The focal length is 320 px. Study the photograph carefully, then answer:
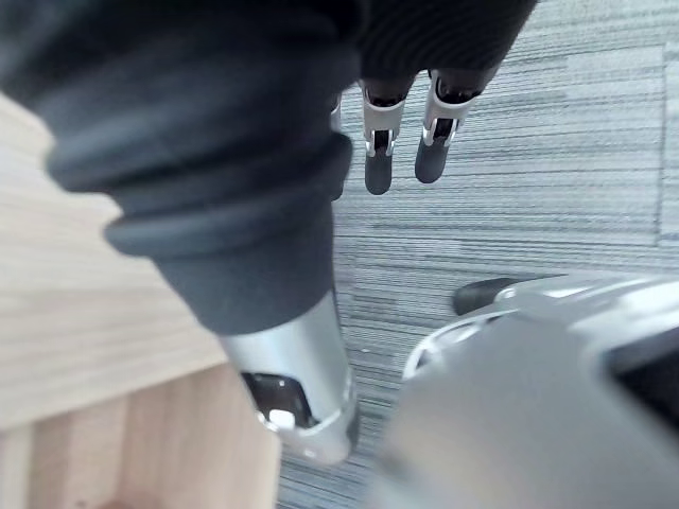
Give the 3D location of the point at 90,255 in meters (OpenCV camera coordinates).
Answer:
(-0.203, -0.009, 0.270)

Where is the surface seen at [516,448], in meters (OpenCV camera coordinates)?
(0.054, 0.053, 0.093)

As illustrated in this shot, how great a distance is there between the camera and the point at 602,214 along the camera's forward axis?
0.484m

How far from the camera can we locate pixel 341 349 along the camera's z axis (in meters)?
0.081

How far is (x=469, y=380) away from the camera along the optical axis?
124 millimetres

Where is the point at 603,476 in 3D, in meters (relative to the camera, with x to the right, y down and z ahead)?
(0.067, 0.052, 0.077)

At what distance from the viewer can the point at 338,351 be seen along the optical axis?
0.079 meters

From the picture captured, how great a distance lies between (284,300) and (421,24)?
0.062 metres

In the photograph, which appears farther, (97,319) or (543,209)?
(543,209)

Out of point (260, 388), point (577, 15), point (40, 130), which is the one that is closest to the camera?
point (260, 388)

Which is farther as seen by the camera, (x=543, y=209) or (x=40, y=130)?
(x=543, y=209)

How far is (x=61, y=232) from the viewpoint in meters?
0.253

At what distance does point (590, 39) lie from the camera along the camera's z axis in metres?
0.499

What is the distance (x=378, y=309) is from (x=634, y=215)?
414mm

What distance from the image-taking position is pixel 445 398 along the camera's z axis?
4.87 inches

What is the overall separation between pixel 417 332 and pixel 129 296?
1.465ft

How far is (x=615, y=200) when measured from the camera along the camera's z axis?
1.571 ft

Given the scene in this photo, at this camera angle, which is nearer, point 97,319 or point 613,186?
point 97,319

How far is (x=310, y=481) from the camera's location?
2.041 ft

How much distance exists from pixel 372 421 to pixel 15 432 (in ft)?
1.641

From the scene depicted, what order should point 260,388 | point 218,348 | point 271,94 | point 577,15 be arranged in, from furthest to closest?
point 577,15
point 218,348
point 260,388
point 271,94

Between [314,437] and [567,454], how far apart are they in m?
0.068

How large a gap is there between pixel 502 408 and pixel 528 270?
0.487 metres
